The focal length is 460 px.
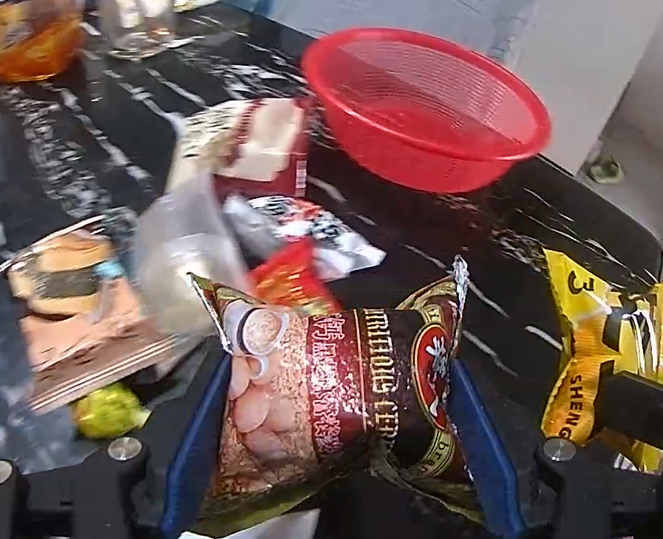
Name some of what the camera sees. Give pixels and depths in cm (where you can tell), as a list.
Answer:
- clear bag [190, 253]
- orange bottle [24, 3]: 26.2 cm
- flat burger pack [73, 275]: 19.0 cm
- red basket [426, 113]: 36.5 cm
- brown snack bag [339, 395]: 9.6 cm
- red-and-white bag [258, 143]: 24.3 cm

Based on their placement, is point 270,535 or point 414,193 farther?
point 414,193

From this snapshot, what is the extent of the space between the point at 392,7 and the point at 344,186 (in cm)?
45.1

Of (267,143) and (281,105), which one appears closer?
(267,143)

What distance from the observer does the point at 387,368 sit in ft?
0.326

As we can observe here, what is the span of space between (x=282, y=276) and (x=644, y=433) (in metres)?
0.159

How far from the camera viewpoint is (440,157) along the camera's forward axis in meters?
0.245

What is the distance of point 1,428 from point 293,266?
16.3 centimetres

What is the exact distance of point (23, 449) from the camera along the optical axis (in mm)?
158

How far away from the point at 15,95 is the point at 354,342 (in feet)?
1.290

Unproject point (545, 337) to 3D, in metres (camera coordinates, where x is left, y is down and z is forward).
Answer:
(-0.125, 0.041, 0.243)

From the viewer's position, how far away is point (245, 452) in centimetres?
9.7

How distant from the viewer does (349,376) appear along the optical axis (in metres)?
0.098

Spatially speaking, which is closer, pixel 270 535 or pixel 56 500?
pixel 56 500

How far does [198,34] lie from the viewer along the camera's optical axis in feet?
1.349

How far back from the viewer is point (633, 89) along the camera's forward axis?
6.669 ft

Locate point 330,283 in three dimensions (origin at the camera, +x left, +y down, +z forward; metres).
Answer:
(0.000, 0.008, 0.243)

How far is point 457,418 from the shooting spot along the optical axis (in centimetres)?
9.9
